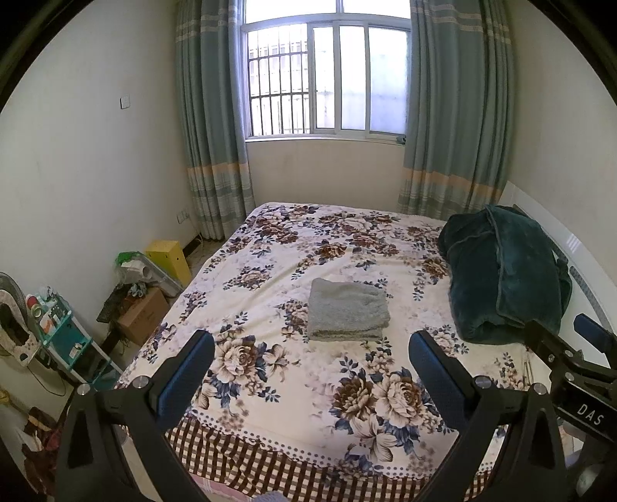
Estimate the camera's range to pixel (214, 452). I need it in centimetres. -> 47.0
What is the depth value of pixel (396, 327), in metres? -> 0.858
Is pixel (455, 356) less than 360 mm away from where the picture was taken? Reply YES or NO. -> NO
